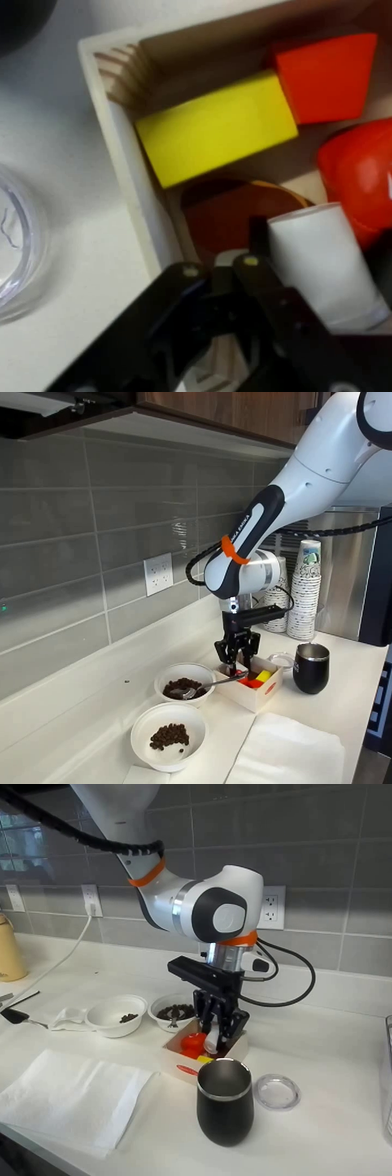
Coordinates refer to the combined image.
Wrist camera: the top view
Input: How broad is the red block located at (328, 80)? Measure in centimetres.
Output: 3.8cm
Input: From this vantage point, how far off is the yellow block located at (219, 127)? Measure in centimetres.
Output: 16.1cm
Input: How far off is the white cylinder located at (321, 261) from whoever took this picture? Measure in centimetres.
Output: 14.5cm
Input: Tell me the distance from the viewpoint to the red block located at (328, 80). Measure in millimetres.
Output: 160mm
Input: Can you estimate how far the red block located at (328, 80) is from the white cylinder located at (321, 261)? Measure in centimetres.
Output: 7.2cm
